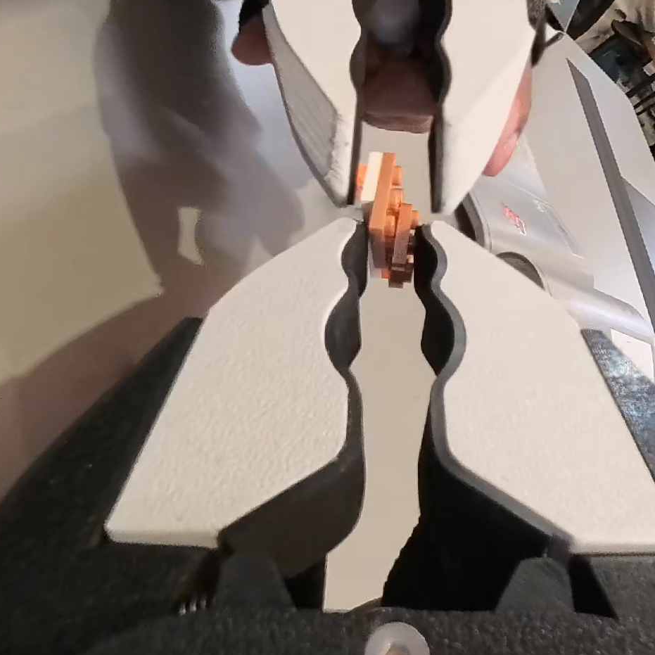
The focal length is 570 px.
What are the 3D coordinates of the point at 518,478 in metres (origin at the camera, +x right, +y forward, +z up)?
(0.024, 0.071, -0.018)

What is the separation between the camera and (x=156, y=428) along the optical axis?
0.08 meters

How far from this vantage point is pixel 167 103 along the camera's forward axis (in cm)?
24.1

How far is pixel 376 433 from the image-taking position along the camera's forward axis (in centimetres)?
24.0

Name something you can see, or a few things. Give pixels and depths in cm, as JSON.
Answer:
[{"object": "brown bricks", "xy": [388, 236], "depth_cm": 12.8}]

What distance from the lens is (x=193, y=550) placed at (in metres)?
0.07

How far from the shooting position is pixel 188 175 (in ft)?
0.77

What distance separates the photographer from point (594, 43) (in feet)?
6.89

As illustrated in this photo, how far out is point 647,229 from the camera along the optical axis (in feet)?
1.94

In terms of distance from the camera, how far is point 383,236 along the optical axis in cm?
12.6
